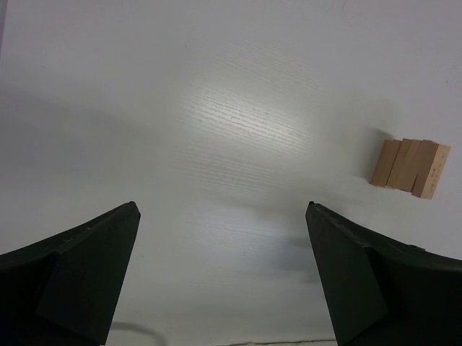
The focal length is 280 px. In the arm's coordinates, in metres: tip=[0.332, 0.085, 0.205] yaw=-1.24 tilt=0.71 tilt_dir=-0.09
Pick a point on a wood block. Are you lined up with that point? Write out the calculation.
Wood block: at (390, 148)
Where the gripper would land if lowered straight down: (170, 153)
Gap right in the picture ≈ 0.328 m
Gap up in the picture ≈ -0.011 m
Picture right, in the arm's axes = (cos(yaw), sin(yaw)) = (cos(-1.24), sin(-1.24)) = (0.325, -0.946)
Picture up, in the arm's axes = (-sin(yaw), cos(yaw)) = (0.946, 0.325)
Move = gap right × picture right + gap up × picture up = 0.328 × (0.325, -0.946) + (-0.011) × (0.946, 0.325) = (0.096, -0.314) m
Goal = tip + move = (0.332, 0.085) + (0.096, -0.314) = (0.428, -0.229) m
Distance to move = √(0.096² + (-0.314)²) = 0.328 m
Lined up (within 0.02 m)? 0.328 ≥ 0.02, so no
